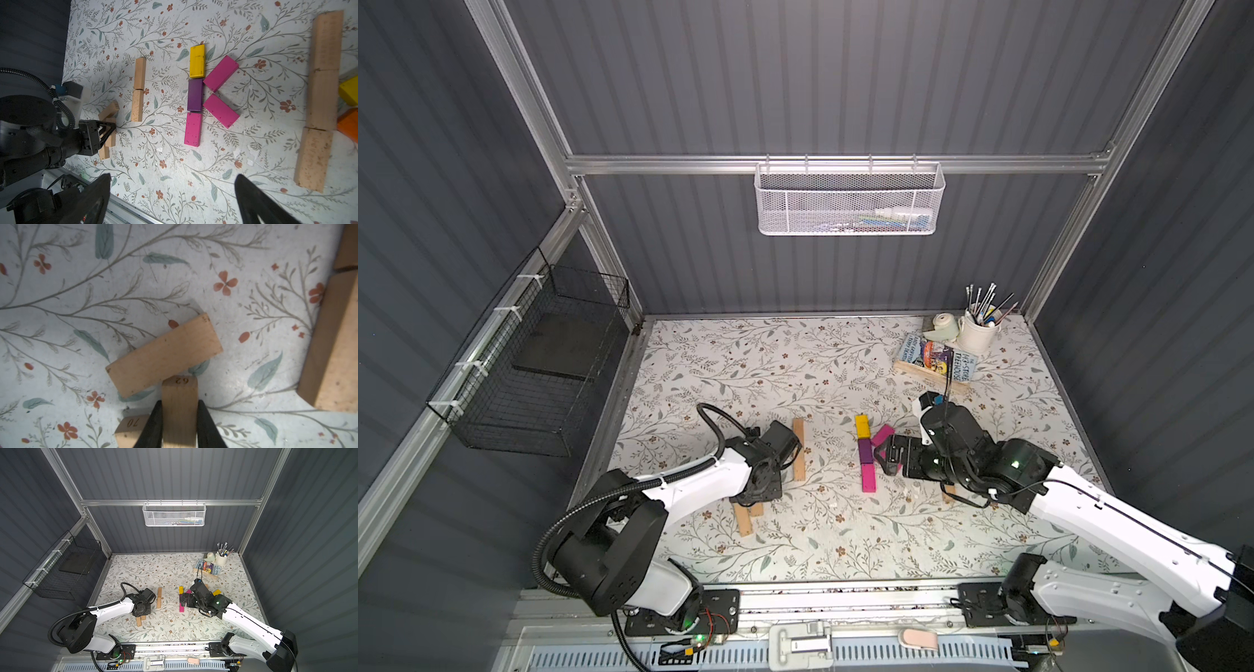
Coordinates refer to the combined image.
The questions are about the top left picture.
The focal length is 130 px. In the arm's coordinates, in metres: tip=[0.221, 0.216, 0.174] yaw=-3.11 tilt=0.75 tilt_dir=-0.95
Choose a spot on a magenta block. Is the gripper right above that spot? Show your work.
Magenta block: at (192, 129)
Spot straight below the gripper: (213, 149)
Offset right in the image: about -0.035 m
Offset up in the image: about 0.036 m
Image right, in the arm's axes = (cos(yaw), sin(yaw)) = (cos(-3.11), sin(-3.11)) = (-1.000, -0.032)
Image up, in the arm's axes = (-sin(yaw), cos(yaw)) = (0.032, -1.000)
Move = offset right * image right + offset up * image up = -0.035 * (-1.000, -0.032) + 0.036 * (0.032, -1.000) = (0.036, -0.035) m
Target = tip + move = (0.221, 0.216) + (0.036, -0.035) = (0.257, 0.181) m
Length of the move = sqrt(0.036^2 + (-0.035)^2) = 0.050 m
Lined up (within 0.02 m)? 0.050 >= 0.02, so no
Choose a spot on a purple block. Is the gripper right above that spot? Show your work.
Purple block: at (195, 95)
Spot straight below the gripper: (213, 149)
Offset right in the image: about -0.027 m
Offset up in the image: about 0.099 m
Image right, in the arm's axes = (cos(yaw), sin(yaw)) = (cos(-3.11), sin(-3.11)) = (-1.000, -0.032)
Image up, in the arm's axes = (-sin(yaw), cos(yaw)) = (0.032, -1.000)
Move = offset right * image right + offset up * image up = -0.027 * (-1.000, -0.032) + 0.099 * (0.032, -1.000) = (0.030, -0.098) m
Target = tip + move = (0.221, 0.216) + (0.030, -0.098) = (0.251, 0.118) m
Length of the move = sqrt(0.030^2 + (-0.098)^2) = 0.102 m
Lined up (within 0.02 m)? 0.102 >= 0.02, so no
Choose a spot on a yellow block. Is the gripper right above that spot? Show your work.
Yellow block: at (197, 61)
Spot straight below the gripper: (213, 149)
Offset right in the image: about -0.021 m
Offset up in the image: about 0.163 m
Image right, in the arm's axes = (cos(yaw), sin(yaw)) = (cos(-3.11), sin(-3.11)) = (-1.000, -0.032)
Image up, in the arm's axes = (-sin(yaw), cos(yaw)) = (0.032, -1.000)
Move = offset right * image right + offset up * image up = -0.021 * (-1.000, -0.032) + 0.163 * (0.032, -1.000) = (0.026, -0.162) m
Target = tip + move = (0.221, 0.216) + (0.026, -0.162) = (0.247, 0.054) m
Length of the move = sqrt(0.026^2 + (-0.162)^2) = 0.164 m
Lined up (within 0.02 m)? 0.164 >= 0.02, so no
